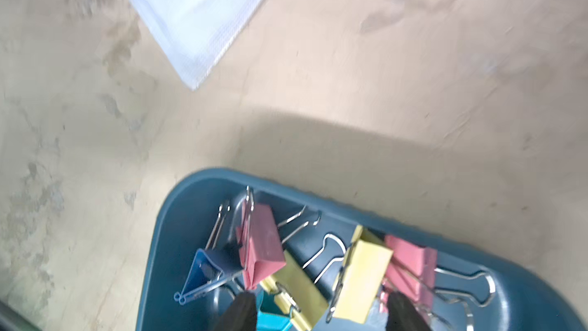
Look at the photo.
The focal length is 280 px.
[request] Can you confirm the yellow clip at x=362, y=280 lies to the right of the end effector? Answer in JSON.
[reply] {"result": true}
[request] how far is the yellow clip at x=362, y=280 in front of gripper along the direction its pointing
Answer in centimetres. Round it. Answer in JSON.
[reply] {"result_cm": 6}
